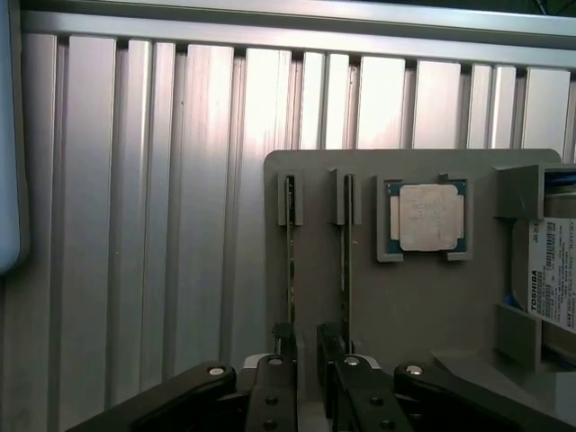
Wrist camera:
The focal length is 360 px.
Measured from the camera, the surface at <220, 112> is 24.4 centimeters away.
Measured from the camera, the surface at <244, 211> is 24.5 centimeters away.
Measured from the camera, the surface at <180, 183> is 24.5 centimeters away.
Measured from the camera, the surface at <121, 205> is 24.4 centimeters away.
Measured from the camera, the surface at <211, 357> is 24.9 centimeters away.
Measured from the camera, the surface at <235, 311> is 24.8 centimeters away.
